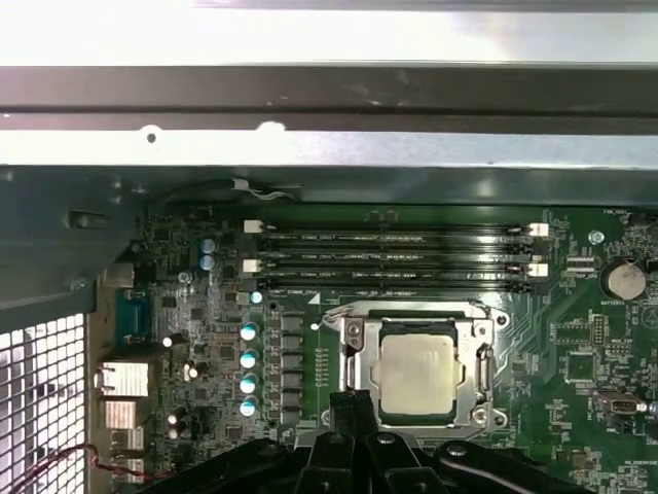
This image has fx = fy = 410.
What's the distance from my viewpoint to pixel (303, 74)?
(1) 14 cm (2) 8 cm
Answer: 2
Depth of pixel (323, 136) from the viewer?
(1) 3 cm (2) 2 cm (3) 8 cm (4) 5 cm
Answer: 3
quick q: pixel (115, 44) farther from cam than pixel (243, 406)?
(1) Yes (2) No
Answer: 2
depth of pixel (196, 445)
(1) 43 cm (2) 23 cm
Answer: 2
distance camera the metal-framed socket at (353, 340)
(1) 66 cm (2) 22 cm (3) 38 cm
Answer: 2
distance from camera to pixel (518, 151)?
(1) 4 cm (2) 8 cm
Answer: 2
Tell me how far into the scene pixel (162, 342) sits, measured from the camera.
(1) 41 cm (2) 22 cm
Answer: 2
